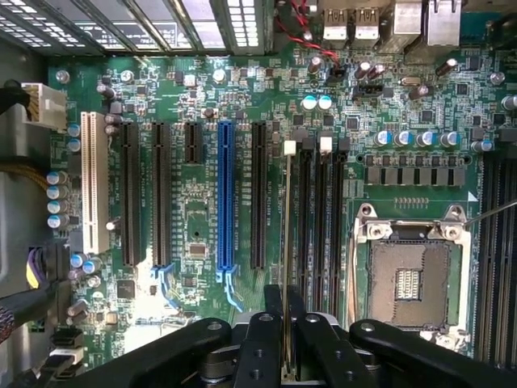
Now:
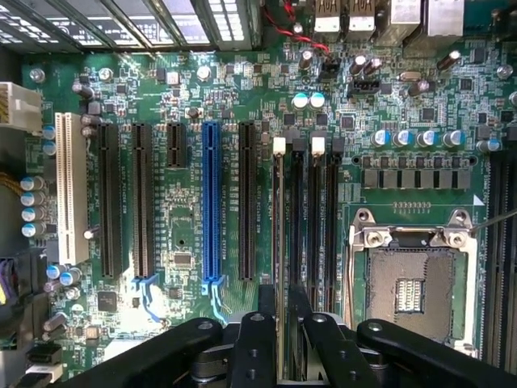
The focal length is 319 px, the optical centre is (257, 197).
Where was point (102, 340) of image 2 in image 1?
[121, 325]
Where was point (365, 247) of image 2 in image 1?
[368, 239]
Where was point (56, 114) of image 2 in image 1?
[82, 113]
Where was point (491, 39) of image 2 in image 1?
[485, 47]
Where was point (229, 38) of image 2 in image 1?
[245, 44]
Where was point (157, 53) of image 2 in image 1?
[176, 57]
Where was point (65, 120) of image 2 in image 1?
[90, 119]
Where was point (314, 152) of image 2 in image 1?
[322, 150]
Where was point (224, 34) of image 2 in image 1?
[240, 40]
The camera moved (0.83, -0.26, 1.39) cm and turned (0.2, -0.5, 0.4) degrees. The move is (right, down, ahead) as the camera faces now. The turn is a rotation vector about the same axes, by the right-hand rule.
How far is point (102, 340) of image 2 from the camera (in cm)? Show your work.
Same point in image 1: (121, 325)
Lens distortion: small
Without the rotation = (121, 325) rotated by (-0.2, 0.5, -0.4) degrees = (125, 327)
Disparity in x = 125 − 102 = 23 px
Pixels from centre = 125 − 257 = -132 px
Depth = (focal length × move right − pixels from centre × move ahead) ÷ disparity = (319 × 0.83 − (-132) × 1.39) ÷ 23 = (264.77 − (-183.48)) ÷ 23 = 448.25 ÷ 23 = 19.5 cm
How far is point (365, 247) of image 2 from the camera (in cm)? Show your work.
Same point in image 1: (368, 239)
Lens distortion: small
Without the rotation = (368, 239) rotated by (-0.2, 0.5, -0.4) degrees = (371, 239)
Disparity in y = 239 − 247 = -8 px, too small to triangulate
Depth ≈ 18.6 cm
